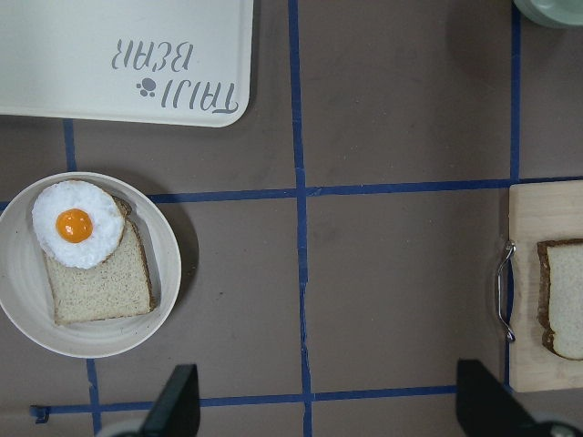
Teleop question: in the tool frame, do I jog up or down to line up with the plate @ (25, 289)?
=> down
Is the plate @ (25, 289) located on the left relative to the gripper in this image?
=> Yep.
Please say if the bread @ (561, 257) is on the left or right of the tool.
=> right
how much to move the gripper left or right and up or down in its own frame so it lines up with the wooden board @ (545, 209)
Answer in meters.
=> 0.260 right / 0.034 up
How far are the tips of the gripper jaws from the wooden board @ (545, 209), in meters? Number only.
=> 0.401
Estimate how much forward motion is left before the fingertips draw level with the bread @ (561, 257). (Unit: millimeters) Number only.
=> 291
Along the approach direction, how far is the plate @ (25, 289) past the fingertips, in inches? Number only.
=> 11.5
